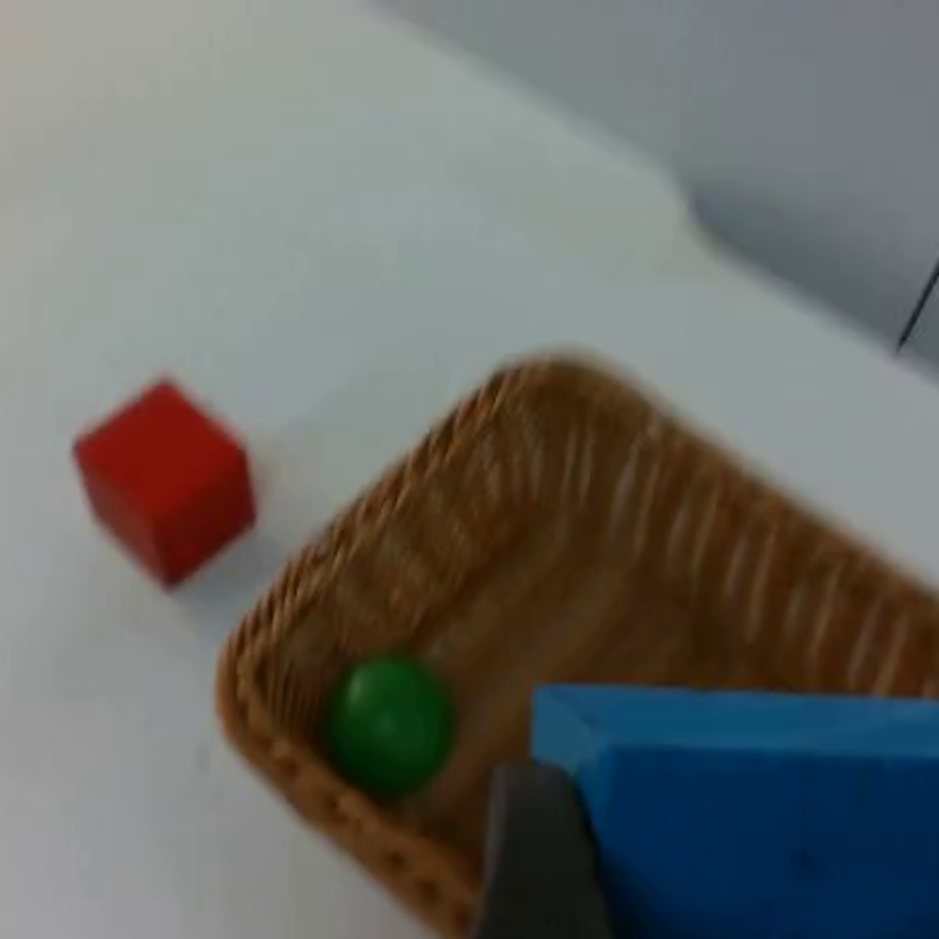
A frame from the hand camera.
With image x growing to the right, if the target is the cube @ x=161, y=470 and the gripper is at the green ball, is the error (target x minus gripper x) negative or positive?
negative

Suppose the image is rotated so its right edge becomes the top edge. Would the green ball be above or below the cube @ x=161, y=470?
above

